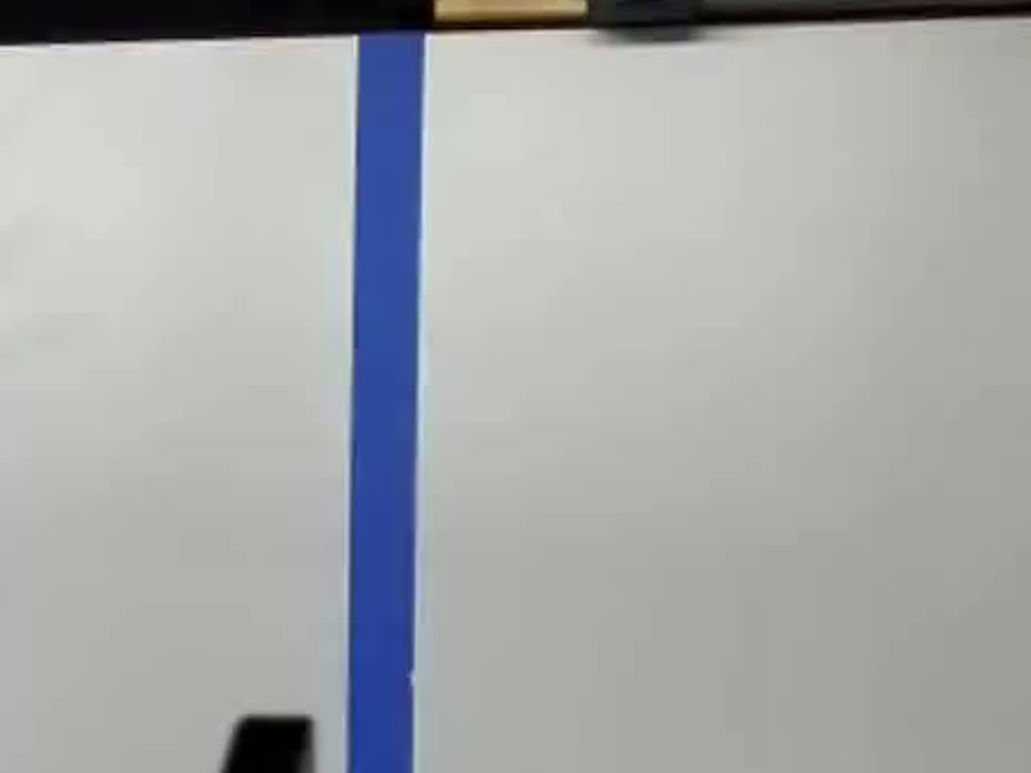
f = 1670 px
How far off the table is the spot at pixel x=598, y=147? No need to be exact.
0.00 metres
